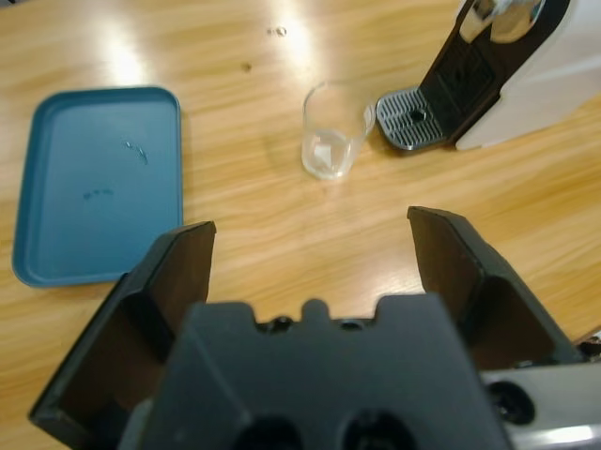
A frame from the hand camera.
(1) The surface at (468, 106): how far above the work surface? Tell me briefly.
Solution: It's 71 mm up.
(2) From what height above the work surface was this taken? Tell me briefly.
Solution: The camera is at 312 mm.
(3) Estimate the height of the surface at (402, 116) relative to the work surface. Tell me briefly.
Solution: It's 24 mm up.
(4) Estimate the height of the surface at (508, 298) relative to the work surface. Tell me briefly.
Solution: Its height is 245 mm.
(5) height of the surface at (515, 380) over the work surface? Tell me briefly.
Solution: It's 264 mm up.
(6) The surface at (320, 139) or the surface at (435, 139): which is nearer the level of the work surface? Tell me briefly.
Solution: The surface at (435, 139) is lower.
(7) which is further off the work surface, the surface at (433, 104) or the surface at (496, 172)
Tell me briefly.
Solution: The surface at (433, 104) is higher.
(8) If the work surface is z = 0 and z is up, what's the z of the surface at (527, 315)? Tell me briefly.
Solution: It's 249 mm up.
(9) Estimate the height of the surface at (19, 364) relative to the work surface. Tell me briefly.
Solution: It's 0 mm up.
